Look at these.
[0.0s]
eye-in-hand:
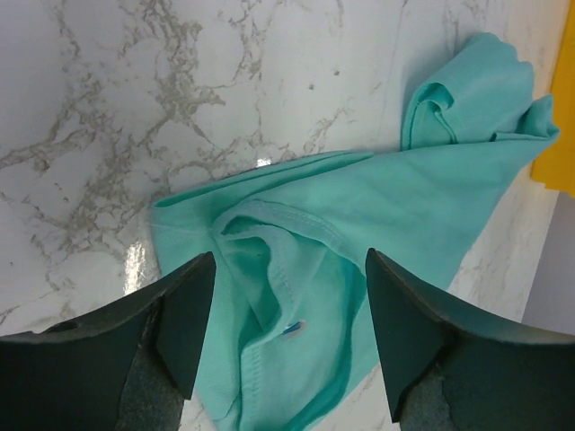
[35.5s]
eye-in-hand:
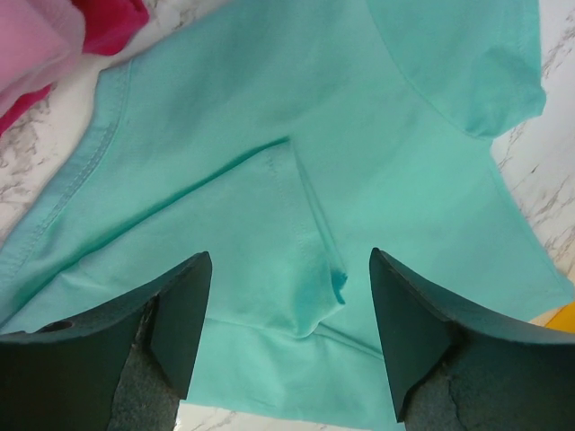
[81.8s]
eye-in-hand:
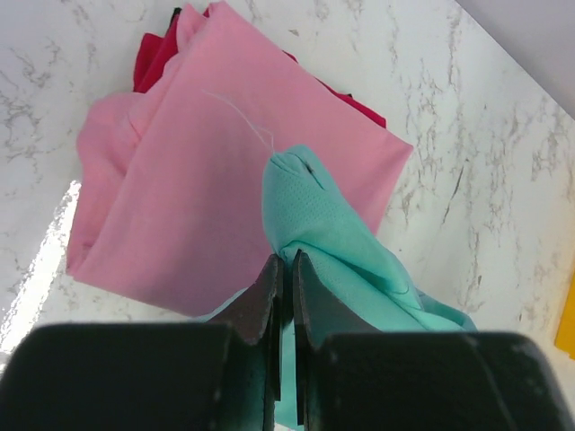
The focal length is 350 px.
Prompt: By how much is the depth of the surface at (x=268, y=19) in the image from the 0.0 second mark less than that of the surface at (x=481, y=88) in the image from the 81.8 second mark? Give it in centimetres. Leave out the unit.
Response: 31.3

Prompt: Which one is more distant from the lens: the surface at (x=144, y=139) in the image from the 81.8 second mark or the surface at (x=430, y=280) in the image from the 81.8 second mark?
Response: surface at (x=430, y=280) in the image from the 81.8 second mark

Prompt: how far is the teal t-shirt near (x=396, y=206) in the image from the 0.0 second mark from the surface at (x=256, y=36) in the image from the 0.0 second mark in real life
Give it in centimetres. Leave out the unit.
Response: 15.1

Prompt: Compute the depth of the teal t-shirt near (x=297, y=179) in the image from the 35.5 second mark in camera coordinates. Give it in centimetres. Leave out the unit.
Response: 23.8

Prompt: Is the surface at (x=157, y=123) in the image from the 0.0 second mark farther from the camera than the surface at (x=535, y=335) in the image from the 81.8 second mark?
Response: No.

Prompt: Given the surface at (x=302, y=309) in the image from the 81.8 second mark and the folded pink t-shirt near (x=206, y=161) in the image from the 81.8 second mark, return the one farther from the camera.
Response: folded pink t-shirt near (x=206, y=161) in the image from the 81.8 second mark

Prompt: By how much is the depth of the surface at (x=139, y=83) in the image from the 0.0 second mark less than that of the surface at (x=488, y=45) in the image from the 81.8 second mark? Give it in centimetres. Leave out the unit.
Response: 34.1

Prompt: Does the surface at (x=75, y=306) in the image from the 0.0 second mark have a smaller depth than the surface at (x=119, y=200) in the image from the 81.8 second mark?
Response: Yes.

